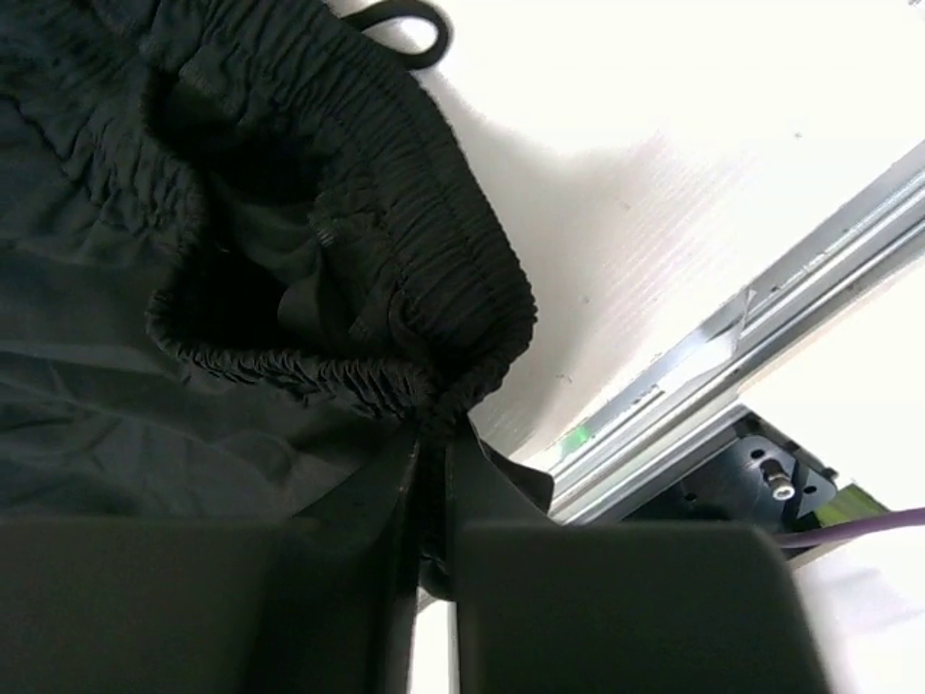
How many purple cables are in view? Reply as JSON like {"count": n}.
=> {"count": 1}
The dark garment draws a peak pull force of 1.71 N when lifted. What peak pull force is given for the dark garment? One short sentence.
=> The peak pull force given for the dark garment is 1.71 N.
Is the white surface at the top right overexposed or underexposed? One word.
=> Overexposed
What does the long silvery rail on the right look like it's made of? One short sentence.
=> It looks like it's made of metal, probably aluminium.
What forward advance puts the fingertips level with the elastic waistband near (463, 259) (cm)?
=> About 4.5cm.
